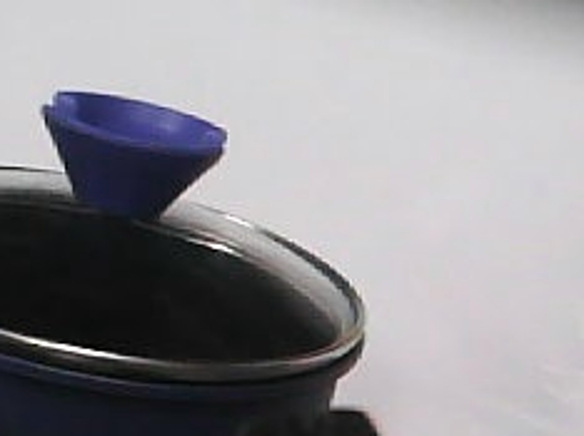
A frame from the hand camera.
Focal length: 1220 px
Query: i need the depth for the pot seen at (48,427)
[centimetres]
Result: Approx. 32.2 centimetres.
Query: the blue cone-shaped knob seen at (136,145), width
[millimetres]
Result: Approx. 50 millimetres.
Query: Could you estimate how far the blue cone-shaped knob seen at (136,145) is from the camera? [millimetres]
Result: Approx. 374 millimetres.
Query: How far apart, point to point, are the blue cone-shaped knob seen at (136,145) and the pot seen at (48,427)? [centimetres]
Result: Approx. 9.3 centimetres.
